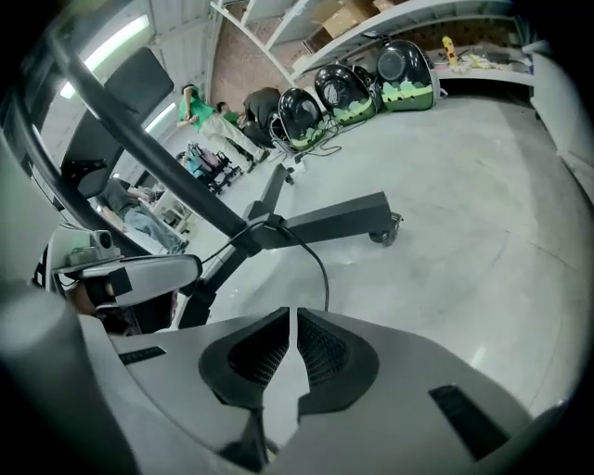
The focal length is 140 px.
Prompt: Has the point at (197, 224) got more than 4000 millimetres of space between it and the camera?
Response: no

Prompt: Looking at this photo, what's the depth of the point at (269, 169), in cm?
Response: 125.3 centimetres

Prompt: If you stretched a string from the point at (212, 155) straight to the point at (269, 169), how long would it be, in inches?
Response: 79.1 inches

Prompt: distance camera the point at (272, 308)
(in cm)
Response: 29.9 centimetres

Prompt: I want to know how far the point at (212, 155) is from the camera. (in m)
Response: 2.328 metres

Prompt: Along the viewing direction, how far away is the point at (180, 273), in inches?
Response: 3.8 inches

